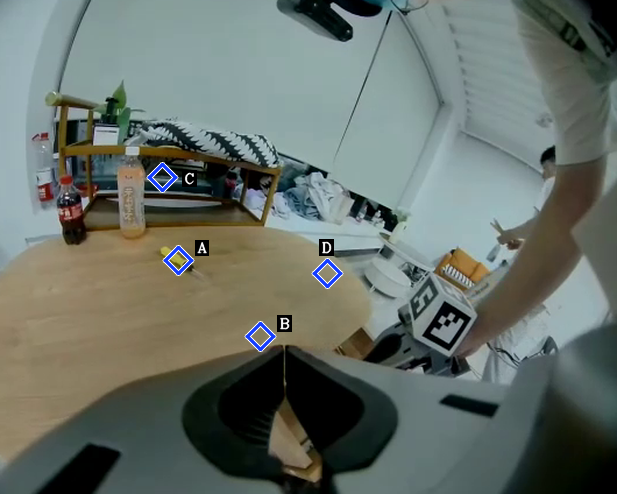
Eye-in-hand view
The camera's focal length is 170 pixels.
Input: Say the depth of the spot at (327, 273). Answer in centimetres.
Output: About 55.9 centimeters.
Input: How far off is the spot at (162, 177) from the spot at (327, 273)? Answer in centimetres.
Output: About 109.6 centimeters.
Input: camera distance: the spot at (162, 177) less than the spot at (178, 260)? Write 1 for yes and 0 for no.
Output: 0
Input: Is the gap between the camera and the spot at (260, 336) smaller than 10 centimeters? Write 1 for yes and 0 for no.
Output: 0
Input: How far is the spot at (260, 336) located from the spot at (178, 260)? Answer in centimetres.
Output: About 24.0 centimeters.
